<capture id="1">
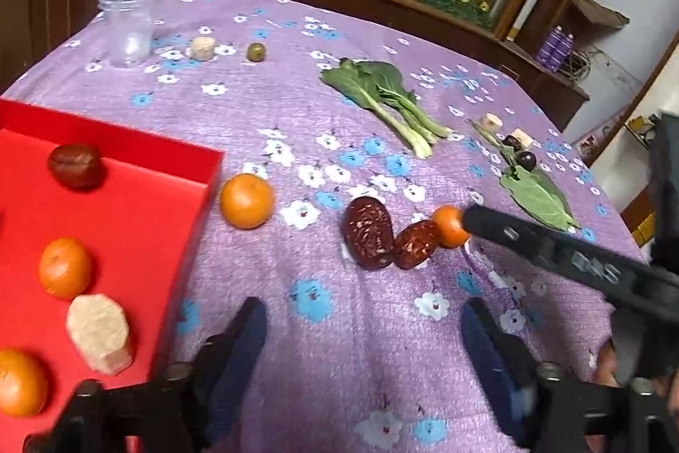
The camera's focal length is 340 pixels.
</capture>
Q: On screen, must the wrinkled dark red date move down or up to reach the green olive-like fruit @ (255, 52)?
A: up
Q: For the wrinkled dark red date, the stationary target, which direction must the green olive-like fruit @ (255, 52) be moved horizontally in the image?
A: right
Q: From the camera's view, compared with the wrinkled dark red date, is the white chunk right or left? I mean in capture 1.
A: left
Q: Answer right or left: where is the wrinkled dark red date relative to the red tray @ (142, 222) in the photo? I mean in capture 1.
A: right
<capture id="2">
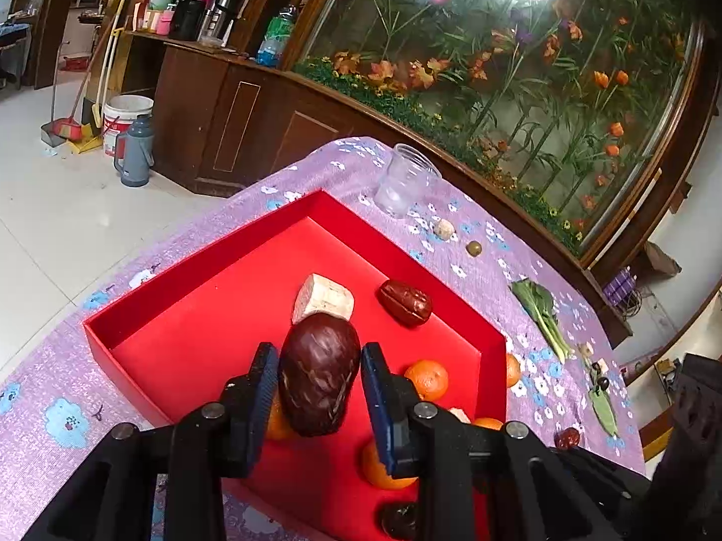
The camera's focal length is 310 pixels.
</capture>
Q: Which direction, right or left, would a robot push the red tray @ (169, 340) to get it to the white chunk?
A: right
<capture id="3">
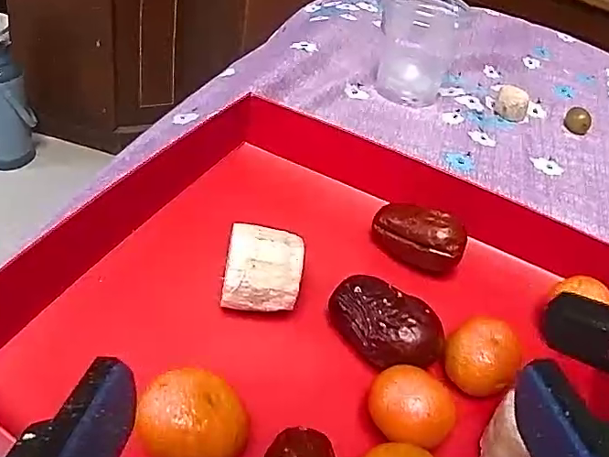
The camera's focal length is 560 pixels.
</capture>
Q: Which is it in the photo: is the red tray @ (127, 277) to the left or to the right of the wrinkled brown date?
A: left
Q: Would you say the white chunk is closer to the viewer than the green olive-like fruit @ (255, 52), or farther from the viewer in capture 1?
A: closer
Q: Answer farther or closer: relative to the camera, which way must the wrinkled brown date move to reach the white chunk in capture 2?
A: farther
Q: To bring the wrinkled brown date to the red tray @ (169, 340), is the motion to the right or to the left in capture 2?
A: left
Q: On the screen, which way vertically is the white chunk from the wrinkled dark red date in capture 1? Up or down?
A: down
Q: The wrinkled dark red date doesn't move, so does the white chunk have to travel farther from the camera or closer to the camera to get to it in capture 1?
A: farther
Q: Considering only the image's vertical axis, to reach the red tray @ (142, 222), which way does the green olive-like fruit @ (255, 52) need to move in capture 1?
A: down
